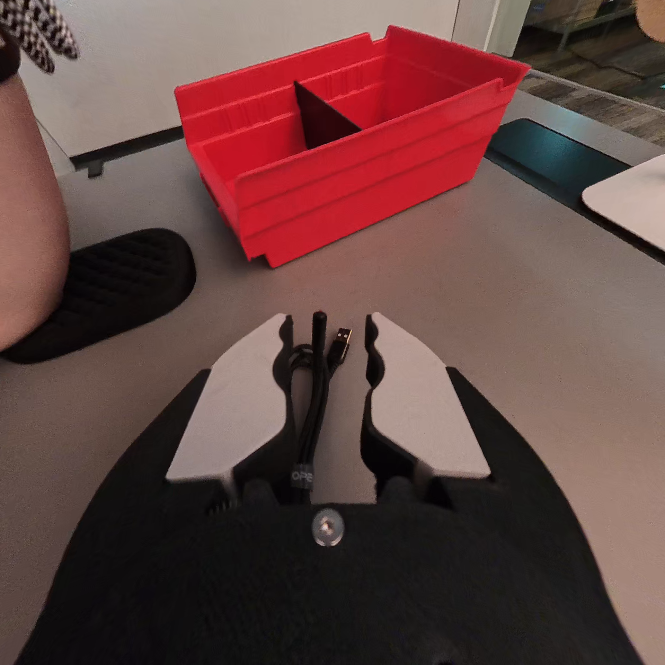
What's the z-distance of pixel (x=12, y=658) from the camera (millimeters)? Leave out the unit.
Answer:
150
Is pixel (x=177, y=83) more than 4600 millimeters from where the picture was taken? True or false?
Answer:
false
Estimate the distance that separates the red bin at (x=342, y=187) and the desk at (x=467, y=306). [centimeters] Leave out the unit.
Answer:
15.2
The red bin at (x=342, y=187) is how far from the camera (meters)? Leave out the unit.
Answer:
0.245
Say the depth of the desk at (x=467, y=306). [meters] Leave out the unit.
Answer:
0.245
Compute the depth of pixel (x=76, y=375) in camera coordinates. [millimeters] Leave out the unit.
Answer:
242
